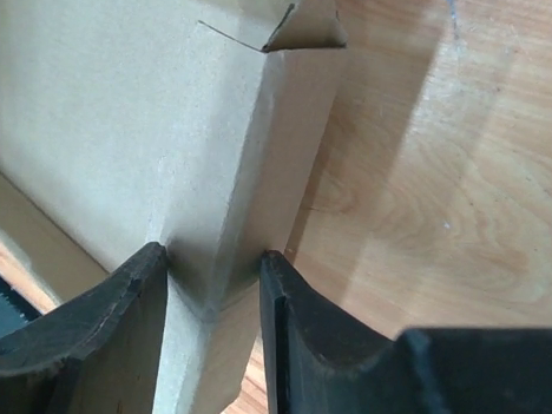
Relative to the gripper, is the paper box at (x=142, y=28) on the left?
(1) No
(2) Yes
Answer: (2) Yes
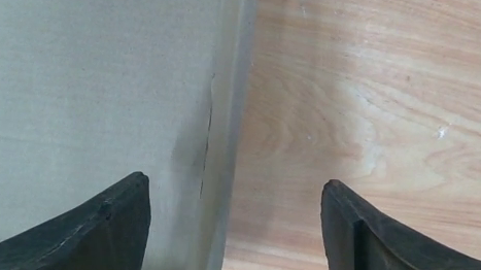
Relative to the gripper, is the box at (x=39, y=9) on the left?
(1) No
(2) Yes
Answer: (2) Yes
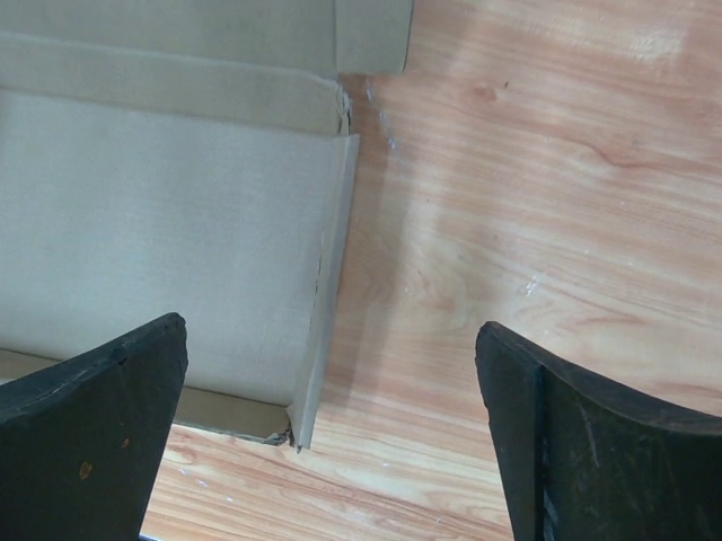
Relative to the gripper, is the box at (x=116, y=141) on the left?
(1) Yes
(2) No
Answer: (1) Yes
